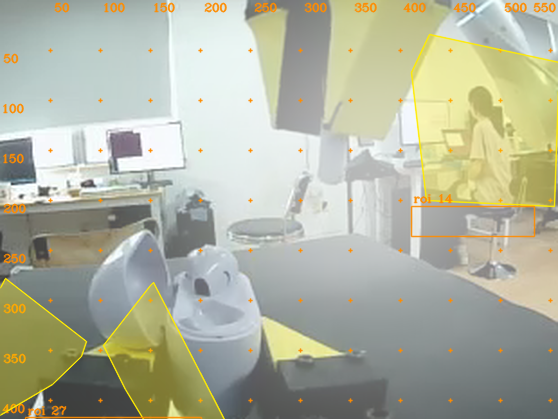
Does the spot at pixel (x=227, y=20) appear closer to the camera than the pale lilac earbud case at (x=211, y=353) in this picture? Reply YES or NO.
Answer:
NO
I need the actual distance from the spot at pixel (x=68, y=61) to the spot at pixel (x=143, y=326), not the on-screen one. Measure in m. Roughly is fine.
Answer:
roughly 3.0 m
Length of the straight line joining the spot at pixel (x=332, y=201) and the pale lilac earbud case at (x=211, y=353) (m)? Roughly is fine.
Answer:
roughly 3.1 m
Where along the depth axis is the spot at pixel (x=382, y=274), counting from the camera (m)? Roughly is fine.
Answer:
roughly 0.5 m
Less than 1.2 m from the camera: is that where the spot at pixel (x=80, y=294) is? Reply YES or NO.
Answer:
YES
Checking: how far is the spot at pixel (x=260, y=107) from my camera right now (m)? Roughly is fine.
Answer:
roughly 2.9 m
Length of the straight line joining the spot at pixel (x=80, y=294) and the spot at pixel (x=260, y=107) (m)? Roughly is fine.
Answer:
roughly 2.6 m
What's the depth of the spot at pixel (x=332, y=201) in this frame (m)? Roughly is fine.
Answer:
roughly 3.1 m
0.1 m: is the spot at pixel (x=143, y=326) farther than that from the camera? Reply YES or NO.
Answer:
NO
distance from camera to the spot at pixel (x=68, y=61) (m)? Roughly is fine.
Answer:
roughly 2.4 m
